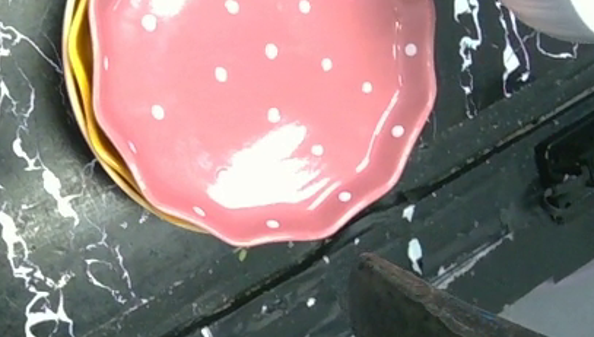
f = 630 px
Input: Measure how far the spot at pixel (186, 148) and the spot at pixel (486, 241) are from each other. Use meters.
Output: roughly 0.286 meters
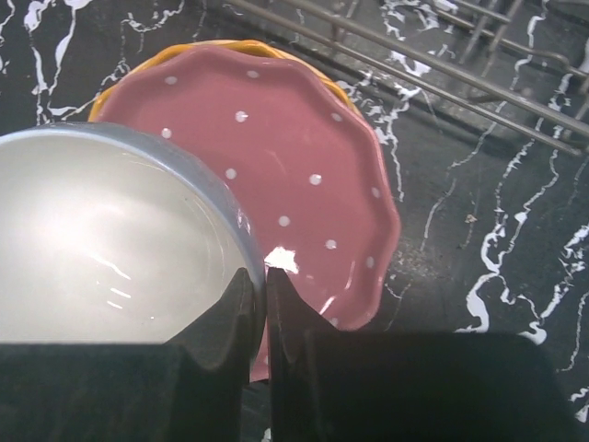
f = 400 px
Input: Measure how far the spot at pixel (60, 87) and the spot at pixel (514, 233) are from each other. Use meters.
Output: roughly 0.335 meters
